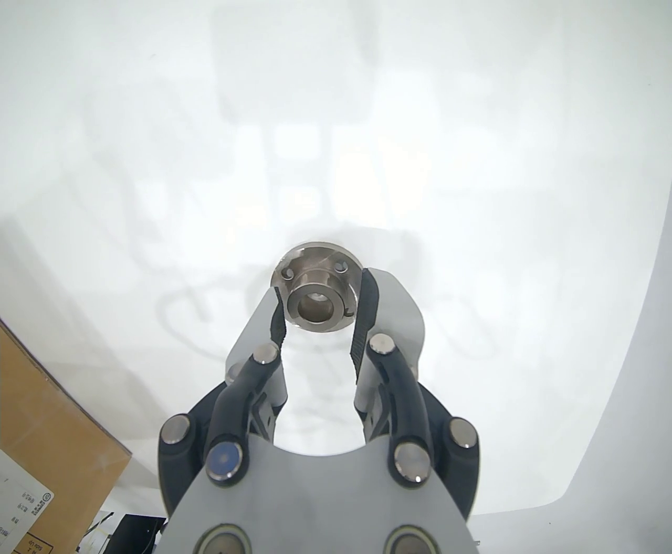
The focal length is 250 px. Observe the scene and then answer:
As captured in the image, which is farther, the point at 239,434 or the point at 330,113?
the point at 330,113

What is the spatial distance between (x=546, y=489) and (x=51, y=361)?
1.637 feet

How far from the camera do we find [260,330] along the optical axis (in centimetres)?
9.9

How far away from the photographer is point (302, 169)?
0.380 ft

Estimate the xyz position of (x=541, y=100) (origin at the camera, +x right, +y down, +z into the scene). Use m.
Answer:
(0.087, -0.072, 0.093)

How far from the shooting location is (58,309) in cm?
17.6

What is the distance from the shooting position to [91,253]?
150 mm

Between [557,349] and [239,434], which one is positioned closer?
[239,434]

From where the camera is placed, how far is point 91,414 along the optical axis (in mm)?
247

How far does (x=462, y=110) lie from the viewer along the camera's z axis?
98 mm

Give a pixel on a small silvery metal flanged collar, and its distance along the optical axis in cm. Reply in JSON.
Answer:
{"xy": [316, 300], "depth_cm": 12.7}

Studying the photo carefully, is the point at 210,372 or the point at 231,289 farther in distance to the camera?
the point at 210,372

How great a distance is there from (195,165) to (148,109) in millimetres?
30

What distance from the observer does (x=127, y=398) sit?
0.742 feet

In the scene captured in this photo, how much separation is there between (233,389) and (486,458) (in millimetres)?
259

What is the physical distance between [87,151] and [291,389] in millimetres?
193

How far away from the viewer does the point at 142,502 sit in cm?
36.0

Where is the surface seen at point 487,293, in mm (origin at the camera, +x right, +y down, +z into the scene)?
(89, 8, 138)
